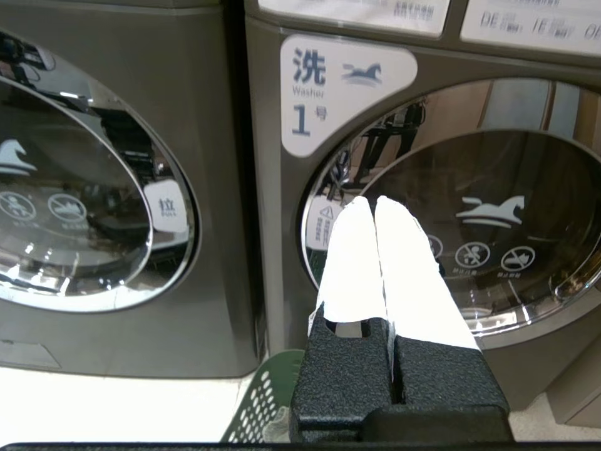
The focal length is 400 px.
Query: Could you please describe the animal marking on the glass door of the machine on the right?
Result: It is a white silhouette of a horse.
Query: Which is the more faraway one, pixel (269,105) or the spot at (275,425)?
Result: The spot at (275,425).
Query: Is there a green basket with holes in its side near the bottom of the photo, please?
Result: Yes, there is.
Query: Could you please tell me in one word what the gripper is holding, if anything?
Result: Nothing
